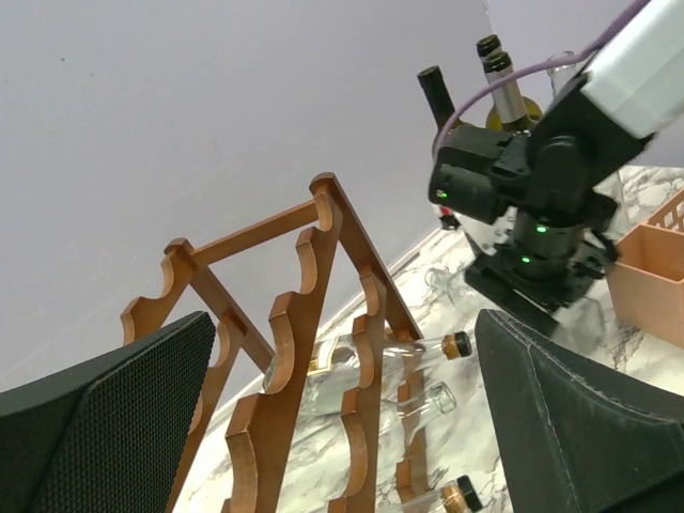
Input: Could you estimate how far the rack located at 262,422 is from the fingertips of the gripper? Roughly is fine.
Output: 138 millimeters.
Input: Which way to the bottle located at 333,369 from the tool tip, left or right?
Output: Left.
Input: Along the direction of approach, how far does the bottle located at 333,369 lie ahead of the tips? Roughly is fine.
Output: 172 millimeters.
